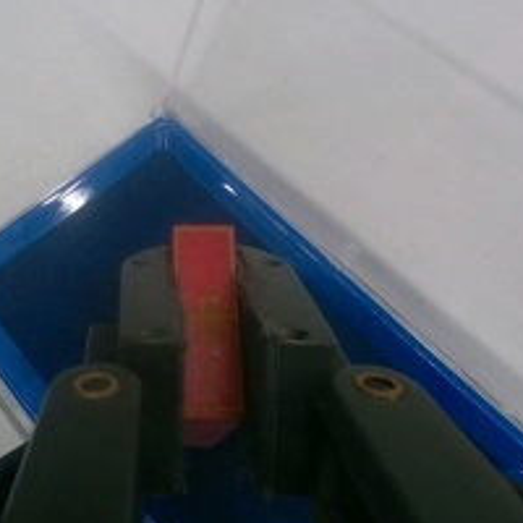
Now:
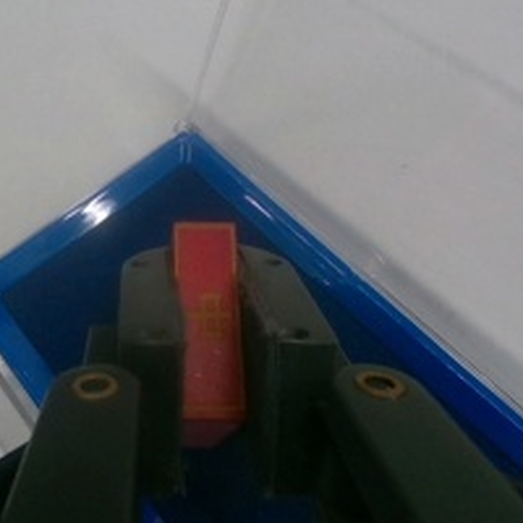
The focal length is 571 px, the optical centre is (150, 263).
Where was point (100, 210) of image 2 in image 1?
[77, 197]
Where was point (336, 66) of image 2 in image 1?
[311, 49]
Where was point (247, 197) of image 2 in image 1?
[224, 184]
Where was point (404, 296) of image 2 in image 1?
[377, 283]
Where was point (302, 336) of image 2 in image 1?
on the gripper
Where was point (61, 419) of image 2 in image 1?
on the gripper
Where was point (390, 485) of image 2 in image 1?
on the gripper
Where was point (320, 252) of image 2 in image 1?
[297, 241]
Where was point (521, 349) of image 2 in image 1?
[487, 333]
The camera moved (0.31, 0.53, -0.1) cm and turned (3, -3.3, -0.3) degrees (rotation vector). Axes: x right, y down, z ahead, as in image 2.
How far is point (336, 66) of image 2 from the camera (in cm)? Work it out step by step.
In image 1: (311, 49)
Lens distortion: small
Without the rotation = (311, 49) rotated by (-3, 3.3, 0.3) degrees = (345, 80)
Parallax in y = 80 − 66 = 14 px
Pixels from centre = 80 − 263 = -183 px
Depth = (focal length × move down − pixels from centre × move ahead) ÷ parallax = (571 × 0.53 − (-183) × (-0.1)) ÷ 14 = (302.63 − 18.3) ÷ 14 = 284.33 ÷ 14 = 20.3 cm
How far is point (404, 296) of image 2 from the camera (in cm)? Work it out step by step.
In image 1: (377, 283)
Lens distortion: small
Without the rotation = (377, 283) rotated by (-3, 3.3, 0.3) degrees = (417, 315)
Parallax in y = 315 − 296 = 19 px
Pixels from centre = 315 − 263 = 52 px
Depth = (focal length × move down − pixels from centre × move ahead) ÷ parallax = (571 × 0.53 − 52 × (-0.1)) ÷ 19 = (302.63 − (-5.2)) ÷ 19 = 307.83 ÷ 19 = 16.2 cm
